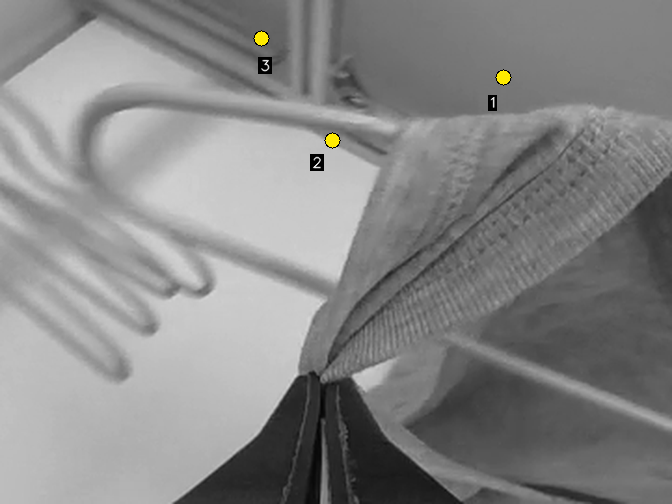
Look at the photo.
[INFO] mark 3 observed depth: 34.7 inches
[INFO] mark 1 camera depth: 27.2 inches
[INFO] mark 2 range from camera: 29.0 inches
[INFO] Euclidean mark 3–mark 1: 12.7 inches
